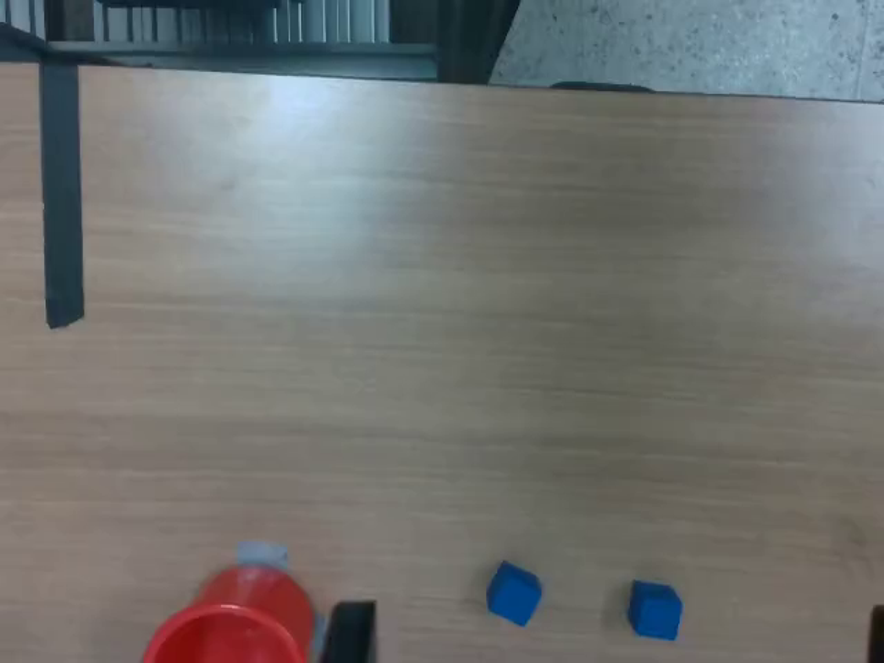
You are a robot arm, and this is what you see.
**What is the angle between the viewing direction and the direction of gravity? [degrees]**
8 deg

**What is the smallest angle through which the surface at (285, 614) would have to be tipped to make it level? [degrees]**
83 deg

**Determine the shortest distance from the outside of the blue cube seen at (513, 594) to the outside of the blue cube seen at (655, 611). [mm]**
61 mm

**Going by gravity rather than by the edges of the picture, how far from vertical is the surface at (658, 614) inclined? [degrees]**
90 deg

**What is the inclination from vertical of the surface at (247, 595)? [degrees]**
7 deg

